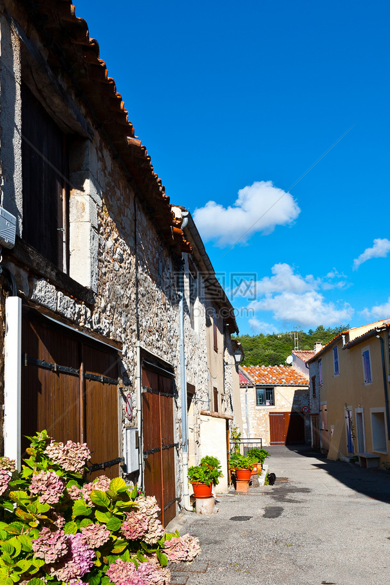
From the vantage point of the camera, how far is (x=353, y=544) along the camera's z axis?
675 cm

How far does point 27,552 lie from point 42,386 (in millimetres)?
1324

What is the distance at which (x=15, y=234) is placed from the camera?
125 inches

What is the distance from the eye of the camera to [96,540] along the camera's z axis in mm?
2587

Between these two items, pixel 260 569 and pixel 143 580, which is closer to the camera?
pixel 143 580

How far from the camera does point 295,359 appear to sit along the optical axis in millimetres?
40007

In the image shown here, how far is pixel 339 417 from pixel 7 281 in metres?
21.3

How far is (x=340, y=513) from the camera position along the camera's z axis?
908 cm

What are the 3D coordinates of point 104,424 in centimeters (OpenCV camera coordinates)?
(-78, 114, 487)

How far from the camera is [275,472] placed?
1680 centimetres

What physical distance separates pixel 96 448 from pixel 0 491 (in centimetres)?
233

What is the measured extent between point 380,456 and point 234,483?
7.06 m

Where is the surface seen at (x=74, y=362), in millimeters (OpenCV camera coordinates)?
(-902, 521, 4220)

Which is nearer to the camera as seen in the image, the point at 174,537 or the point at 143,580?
the point at 143,580

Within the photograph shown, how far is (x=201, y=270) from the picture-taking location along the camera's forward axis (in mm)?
12353

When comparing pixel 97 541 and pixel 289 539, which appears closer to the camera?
pixel 97 541

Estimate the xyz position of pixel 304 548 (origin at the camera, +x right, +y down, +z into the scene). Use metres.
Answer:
(1.26, 2.95, 6.56)

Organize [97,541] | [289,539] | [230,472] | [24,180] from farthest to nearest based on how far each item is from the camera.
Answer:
[230,472] > [289,539] > [24,180] > [97,541]

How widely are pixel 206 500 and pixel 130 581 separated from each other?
6.44m

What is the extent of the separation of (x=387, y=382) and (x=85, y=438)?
13970 mm

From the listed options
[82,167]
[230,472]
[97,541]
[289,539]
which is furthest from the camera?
[230,472]

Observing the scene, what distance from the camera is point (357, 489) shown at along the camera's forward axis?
40.4 ft

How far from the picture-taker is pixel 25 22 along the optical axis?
3807mm
